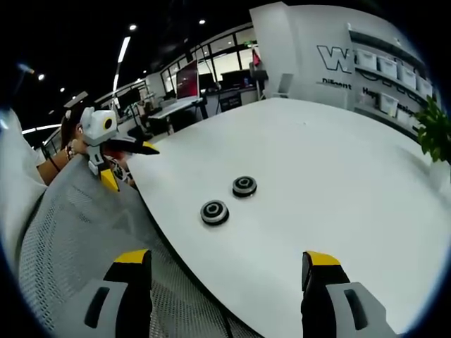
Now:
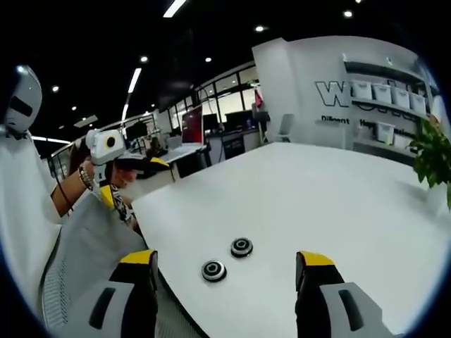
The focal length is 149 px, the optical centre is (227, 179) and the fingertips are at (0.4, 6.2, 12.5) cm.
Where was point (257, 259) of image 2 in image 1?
[262, 199]
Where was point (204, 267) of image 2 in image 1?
[204, 209]
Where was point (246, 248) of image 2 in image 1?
[250, 187]
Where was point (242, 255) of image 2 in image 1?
[245, 194]
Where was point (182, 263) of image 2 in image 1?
[179, 209]
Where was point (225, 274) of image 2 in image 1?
[227, 216]
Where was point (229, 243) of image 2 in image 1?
[230, 183]
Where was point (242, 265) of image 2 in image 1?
[246, 207]
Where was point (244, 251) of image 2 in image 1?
[247, 190]
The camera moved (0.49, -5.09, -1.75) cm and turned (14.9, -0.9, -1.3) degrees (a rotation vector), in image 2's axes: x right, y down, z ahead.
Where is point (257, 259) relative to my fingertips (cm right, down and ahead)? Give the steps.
Match in image 1: (262, 199)
Lens distortion: too large to triangulate
Depth by eye ≈ 25.2 cm
Right of the camera ≈ 5.7 cm
Down from the camera ≈ 15.2 cm
From the fingertips = (right, down, depth) - fingertips = (5.7, 15.2, 25.2) - (0.4, 6.2, 12.5) = (5.3, 9.0, 12.7) cm
If I closed now, would that point be between the fingertips? no
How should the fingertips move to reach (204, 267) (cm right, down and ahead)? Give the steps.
Match in image 1: (204, 209)
Lens distortion: too large to triangulate
Depth by eye ≈ 23.1 cm
Right of the camera ≈ -4.1 cm
Down from the camera ≈ 15.7 cm
From the fingertips = (right, down, depth) - fingertips = (-4.1, 15.7, 23.1) - (0.4, 6.2, 12.5) = (-4.5, 9.5, 10.6) cm
If I closed now, would that point be between the fingertips? no
